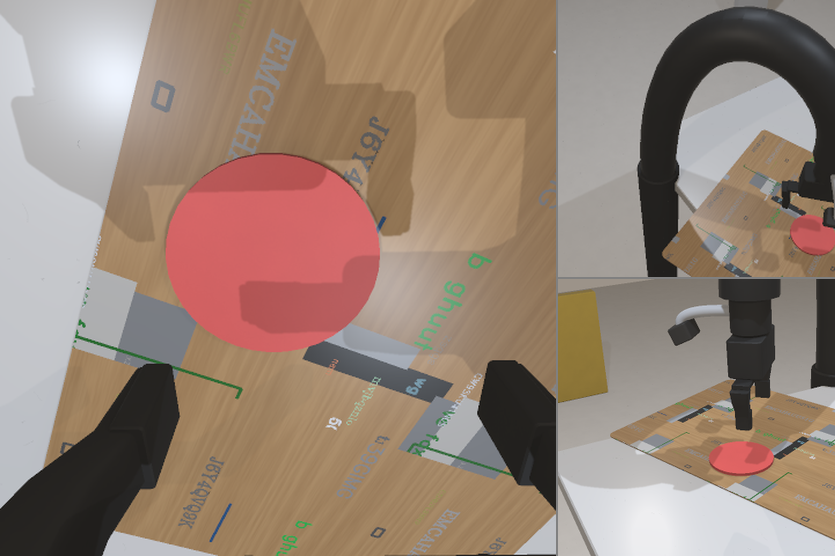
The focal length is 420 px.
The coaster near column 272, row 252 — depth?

~17.0 cm

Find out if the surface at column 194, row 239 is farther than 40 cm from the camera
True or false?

false

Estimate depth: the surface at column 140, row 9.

~14.0 cm

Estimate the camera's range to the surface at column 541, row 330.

~18.9 cm

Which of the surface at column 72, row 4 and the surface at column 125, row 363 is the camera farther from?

the surface at column 125, row 363

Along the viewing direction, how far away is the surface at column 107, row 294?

~18.4 cm

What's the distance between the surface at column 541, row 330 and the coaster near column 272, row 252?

~13.1 cm

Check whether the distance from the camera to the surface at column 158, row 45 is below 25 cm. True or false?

true

